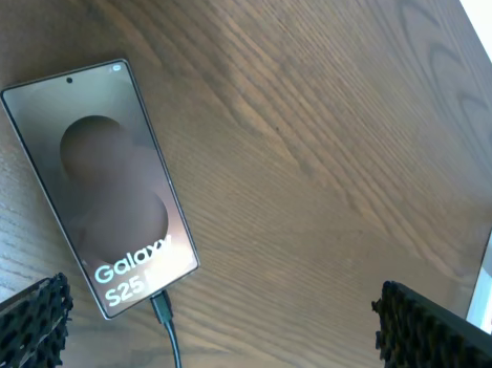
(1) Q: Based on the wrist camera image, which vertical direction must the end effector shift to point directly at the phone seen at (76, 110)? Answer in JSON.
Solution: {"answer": "up"}
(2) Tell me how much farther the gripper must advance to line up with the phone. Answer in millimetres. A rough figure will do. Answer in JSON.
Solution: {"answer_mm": 137}
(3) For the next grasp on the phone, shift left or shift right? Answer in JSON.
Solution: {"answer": "left"}
